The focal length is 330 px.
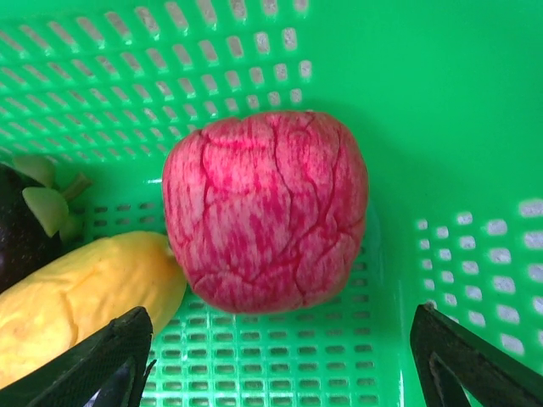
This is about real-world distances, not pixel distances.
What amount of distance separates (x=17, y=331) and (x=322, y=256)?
98 millimetres

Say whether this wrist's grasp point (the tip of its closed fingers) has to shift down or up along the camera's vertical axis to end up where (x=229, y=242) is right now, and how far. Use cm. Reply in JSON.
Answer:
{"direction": "up", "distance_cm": 2.4}

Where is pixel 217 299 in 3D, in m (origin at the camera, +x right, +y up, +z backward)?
(-0.017, -0.028, -0.097)

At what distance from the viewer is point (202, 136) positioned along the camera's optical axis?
0.098 m

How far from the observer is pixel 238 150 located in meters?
0.092

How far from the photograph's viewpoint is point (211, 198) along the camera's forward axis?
9.1cm

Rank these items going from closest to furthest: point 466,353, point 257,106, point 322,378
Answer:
1. point 466,353
2. point 257,106
3. point 322,378

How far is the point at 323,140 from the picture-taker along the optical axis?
92 millimetres

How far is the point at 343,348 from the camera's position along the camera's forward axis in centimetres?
13.8

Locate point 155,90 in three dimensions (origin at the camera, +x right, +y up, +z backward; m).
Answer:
(-0.038, 0.036, -0.106)

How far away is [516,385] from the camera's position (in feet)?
0.182

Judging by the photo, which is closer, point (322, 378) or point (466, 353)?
point (466, 353)

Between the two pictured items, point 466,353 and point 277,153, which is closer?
point 466,353

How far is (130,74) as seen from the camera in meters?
0.099

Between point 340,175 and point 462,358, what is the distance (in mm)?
51

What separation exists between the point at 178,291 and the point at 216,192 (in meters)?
0.060

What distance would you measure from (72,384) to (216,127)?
0.071m

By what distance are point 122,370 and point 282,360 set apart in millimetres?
77

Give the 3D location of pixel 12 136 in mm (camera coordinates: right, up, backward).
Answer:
(-98, 25, -122)

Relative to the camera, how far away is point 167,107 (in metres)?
0.114

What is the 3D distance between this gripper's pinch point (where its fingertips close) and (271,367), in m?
0.058

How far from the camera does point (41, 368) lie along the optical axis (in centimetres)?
6.2

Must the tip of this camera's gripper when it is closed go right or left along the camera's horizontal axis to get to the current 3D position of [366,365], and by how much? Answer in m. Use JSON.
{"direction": "right", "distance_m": 0.036}

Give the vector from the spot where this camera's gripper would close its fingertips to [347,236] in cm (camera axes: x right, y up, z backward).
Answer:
(1.9, 2.5, 0.0)

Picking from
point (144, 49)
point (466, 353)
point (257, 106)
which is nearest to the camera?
point (466, 353)
